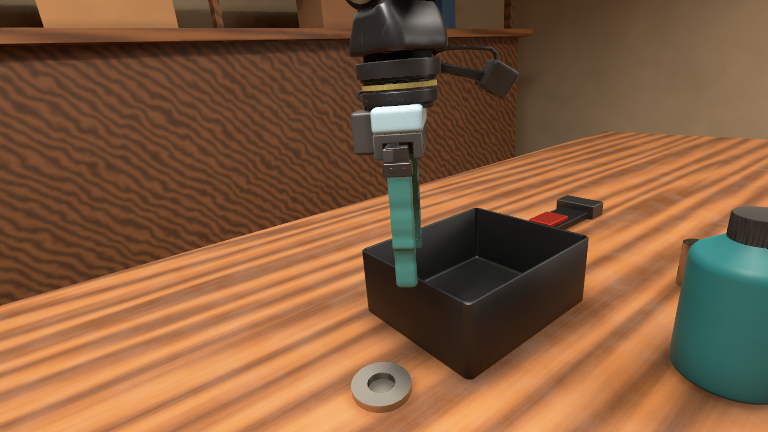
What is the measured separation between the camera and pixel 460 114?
281.2cm

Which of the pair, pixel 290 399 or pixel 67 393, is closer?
pixel 290 399

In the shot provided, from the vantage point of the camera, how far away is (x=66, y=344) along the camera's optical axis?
51.2cm

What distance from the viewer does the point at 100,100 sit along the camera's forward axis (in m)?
1.58

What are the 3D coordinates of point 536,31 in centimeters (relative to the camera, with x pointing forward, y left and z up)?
(370.4, -142.5, 172.4)

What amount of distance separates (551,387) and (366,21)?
36.3 centimetres

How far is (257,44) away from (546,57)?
285.7cm

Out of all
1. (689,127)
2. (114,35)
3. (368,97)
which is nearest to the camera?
(368,97)

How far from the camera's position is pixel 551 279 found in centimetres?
44.5

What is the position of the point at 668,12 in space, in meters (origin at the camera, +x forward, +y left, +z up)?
(2.883, -2.069, 1.480)

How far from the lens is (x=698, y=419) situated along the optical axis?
334 mm

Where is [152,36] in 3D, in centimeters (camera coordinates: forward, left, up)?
(157.9, 92.2, 71.5)

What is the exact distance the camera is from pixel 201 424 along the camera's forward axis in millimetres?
371

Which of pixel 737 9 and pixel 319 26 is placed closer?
pixel 319 26

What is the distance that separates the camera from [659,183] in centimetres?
95.2

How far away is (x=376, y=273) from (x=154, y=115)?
5.381 ft

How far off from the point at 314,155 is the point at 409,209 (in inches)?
76.97

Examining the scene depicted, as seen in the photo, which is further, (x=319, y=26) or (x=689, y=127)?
(x=689, y=127)

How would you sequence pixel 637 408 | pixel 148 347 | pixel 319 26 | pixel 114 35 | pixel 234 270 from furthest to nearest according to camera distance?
1. pixel 319 26
2. pixel 114 35
3. pixel 234 270
4. pixel 148 347
5. pixel 637 408

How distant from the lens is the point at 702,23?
9.020 ft

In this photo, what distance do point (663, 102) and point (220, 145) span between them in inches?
125.87

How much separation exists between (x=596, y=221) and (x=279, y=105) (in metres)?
1.67

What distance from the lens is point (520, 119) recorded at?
4.08m
